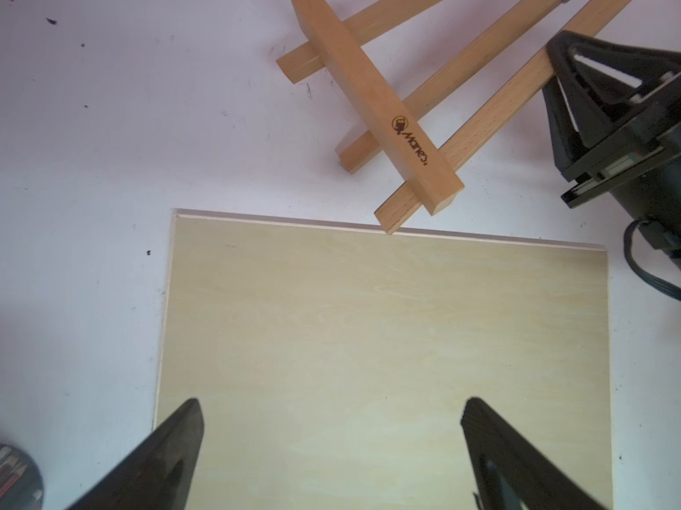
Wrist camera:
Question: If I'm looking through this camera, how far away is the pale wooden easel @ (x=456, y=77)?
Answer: 0.239 m

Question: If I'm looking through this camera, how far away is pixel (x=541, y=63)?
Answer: 0.210 m

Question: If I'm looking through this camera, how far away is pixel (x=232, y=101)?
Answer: 0.280 m

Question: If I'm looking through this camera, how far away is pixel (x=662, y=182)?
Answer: 0.182 m

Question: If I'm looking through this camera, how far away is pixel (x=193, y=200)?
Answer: 0.269 m

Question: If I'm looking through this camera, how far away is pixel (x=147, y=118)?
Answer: 0.268 m

